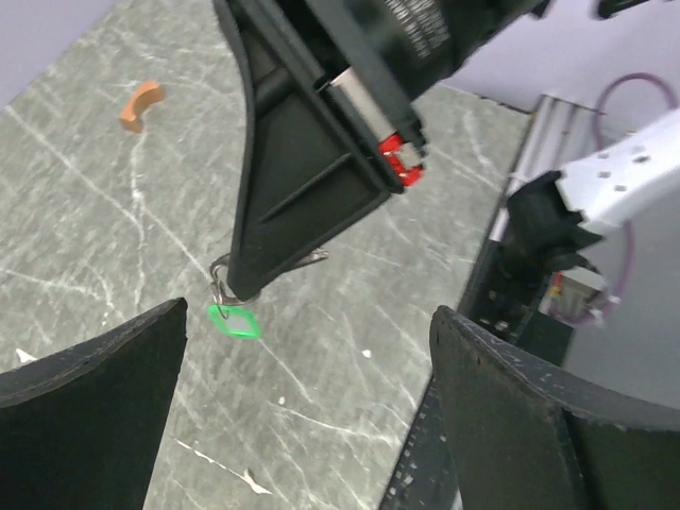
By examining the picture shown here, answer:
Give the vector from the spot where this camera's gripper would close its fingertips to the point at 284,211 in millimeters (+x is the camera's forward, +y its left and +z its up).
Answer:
(46, 13, 37)

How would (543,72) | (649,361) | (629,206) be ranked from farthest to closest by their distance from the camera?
(543,72)
(649,361)
(629,206)

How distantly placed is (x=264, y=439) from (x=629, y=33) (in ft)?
2.129

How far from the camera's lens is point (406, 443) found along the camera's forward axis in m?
0.477

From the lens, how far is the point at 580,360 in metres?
0.518

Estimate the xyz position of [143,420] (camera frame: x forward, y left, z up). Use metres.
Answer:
(0.113, 0.049, -0.041)

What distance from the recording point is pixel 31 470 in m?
0.070

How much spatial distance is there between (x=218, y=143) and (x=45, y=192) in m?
0.239

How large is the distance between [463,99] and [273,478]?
1.878 feet

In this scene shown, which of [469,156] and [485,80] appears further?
[485,80]

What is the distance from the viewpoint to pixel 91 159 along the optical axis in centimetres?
62.3

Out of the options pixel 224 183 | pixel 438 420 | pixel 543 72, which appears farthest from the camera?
pixel 543 72

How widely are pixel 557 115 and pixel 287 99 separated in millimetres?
621

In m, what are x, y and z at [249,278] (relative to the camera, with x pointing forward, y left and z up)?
(0.201, 0.040, -0.011)

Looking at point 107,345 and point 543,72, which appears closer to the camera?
point 107,345

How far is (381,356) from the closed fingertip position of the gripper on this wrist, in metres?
0.384

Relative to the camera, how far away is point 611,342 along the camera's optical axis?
528 millimetres

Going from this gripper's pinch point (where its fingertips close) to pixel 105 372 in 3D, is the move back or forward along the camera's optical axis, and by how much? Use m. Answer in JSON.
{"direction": "back", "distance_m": 0.057}

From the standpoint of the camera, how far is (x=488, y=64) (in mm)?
692

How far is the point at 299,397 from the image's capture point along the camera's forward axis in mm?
494

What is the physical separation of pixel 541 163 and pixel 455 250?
19.2 centimetres

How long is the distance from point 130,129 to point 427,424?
1.817 feet

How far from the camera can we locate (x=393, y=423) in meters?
0.486

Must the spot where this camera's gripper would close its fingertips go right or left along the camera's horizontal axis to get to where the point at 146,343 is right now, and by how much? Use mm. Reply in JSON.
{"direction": "left", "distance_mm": 38}

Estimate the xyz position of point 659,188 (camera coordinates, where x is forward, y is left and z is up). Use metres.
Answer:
(0.383, -0.263, 0.055)

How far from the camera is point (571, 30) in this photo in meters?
0.602

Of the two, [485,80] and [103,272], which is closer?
[103,272]
